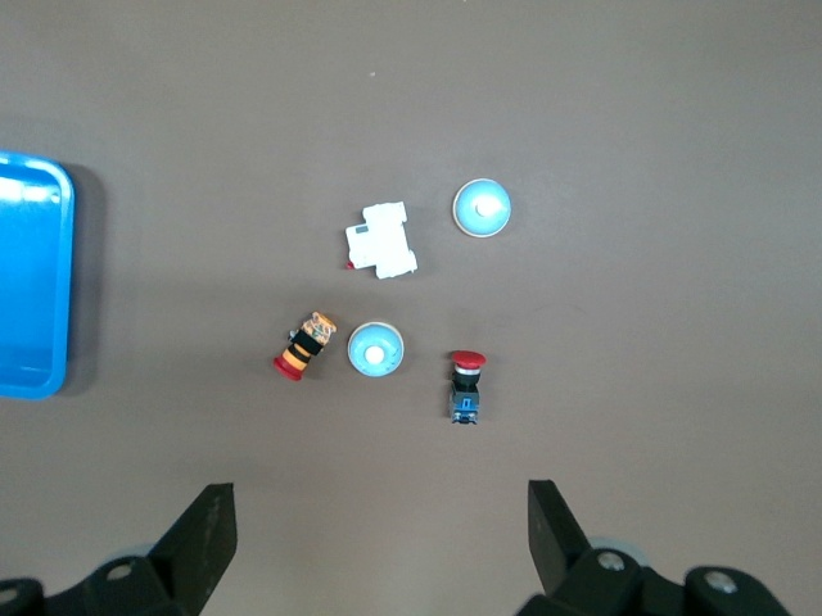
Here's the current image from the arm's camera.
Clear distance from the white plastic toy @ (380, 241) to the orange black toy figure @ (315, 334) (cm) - 6 cm
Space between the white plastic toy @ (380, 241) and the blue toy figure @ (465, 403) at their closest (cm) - 11 cm
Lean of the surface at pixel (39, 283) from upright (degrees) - 89 deg
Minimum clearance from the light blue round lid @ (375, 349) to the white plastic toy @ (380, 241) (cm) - 5 cm
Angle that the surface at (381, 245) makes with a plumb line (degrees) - 89 deg
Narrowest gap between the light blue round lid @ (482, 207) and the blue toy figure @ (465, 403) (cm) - 13 cm
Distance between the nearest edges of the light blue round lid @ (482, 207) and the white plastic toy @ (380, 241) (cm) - 5 cm
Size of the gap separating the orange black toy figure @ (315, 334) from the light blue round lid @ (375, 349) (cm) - 2 cm
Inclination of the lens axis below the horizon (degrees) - 82 deg
